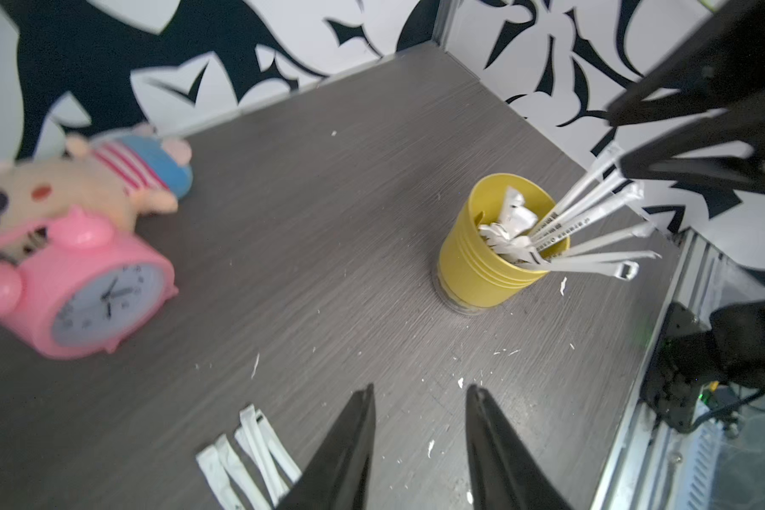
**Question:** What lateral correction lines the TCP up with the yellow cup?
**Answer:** 6.8 cm right

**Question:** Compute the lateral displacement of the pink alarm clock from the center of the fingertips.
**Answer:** 27.5 cm left

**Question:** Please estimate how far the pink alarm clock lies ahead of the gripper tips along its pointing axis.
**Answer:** 13.9 cm

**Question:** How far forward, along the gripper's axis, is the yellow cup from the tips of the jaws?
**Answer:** 20.1 cm

